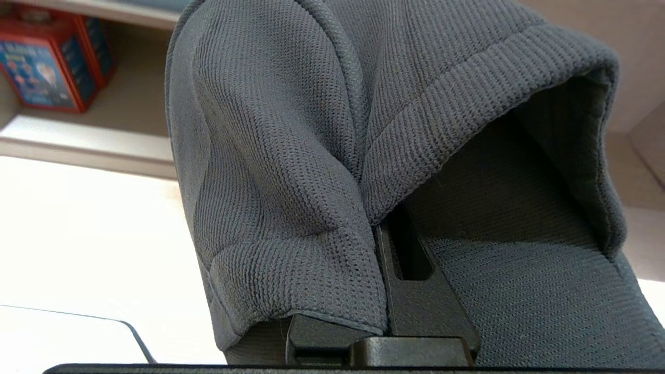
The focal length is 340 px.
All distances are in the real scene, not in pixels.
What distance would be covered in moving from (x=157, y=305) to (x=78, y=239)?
0.24m

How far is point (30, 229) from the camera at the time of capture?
707mm

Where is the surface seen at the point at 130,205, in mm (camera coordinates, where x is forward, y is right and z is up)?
(785, -479, -43)

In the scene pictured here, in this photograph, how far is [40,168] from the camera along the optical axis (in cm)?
80.1

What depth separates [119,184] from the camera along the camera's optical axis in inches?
32.07

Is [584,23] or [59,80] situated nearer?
[59,80]

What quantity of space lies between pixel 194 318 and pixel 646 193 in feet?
4.76

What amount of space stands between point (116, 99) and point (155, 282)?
1.676ft

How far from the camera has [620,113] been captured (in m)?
1.25

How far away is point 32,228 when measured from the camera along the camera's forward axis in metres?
0.71

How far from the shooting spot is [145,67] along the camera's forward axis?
0.97m

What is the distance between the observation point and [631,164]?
1214 mm

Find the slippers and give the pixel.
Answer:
(321, 155)

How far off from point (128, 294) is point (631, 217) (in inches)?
55.68

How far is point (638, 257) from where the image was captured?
3.129 ft

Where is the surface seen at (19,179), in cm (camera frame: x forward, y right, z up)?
(77.2, -73.2, 1.6)

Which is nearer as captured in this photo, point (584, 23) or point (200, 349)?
point (200, 349)
